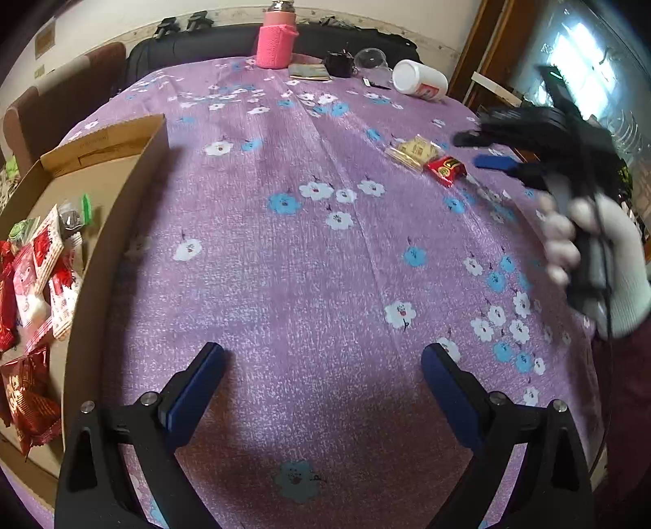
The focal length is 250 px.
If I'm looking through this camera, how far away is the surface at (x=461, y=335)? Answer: 14.2 centimeters.
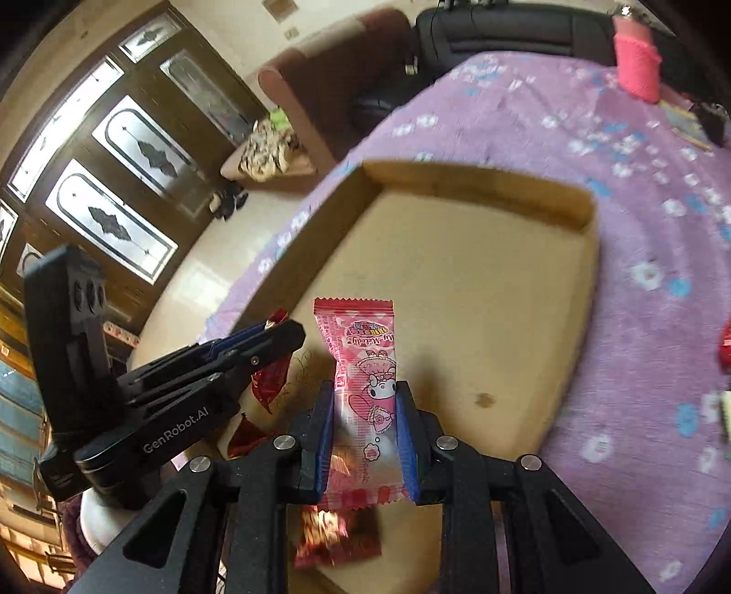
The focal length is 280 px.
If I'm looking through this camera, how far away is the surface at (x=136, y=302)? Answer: 236.8 centimeters.
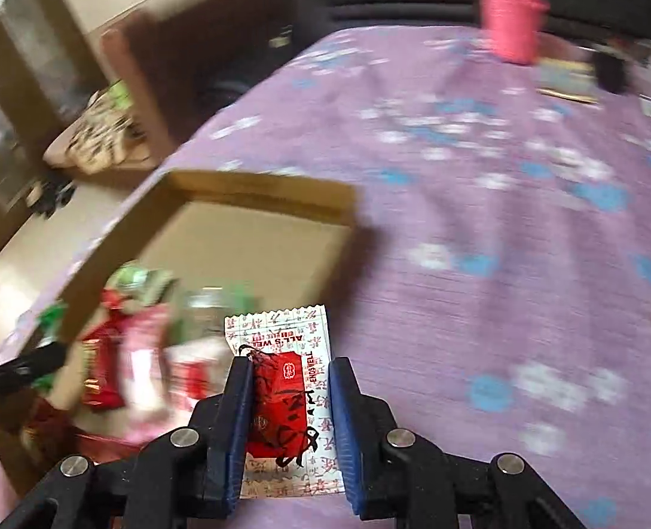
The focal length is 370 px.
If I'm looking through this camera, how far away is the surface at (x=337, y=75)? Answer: 45.9 centimeters.
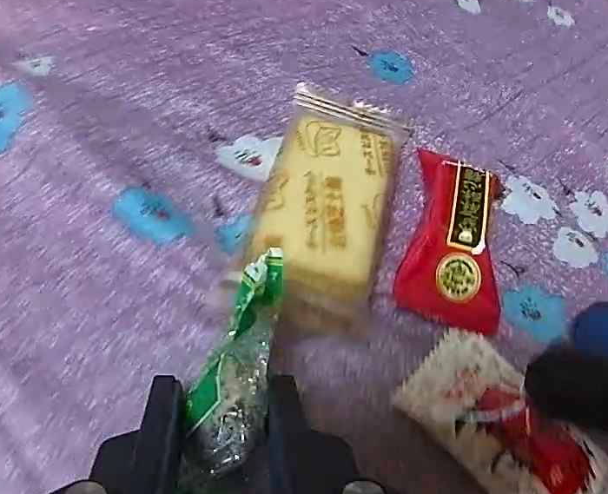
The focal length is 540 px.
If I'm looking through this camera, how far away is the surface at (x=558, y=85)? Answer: 23.7 centimeters.
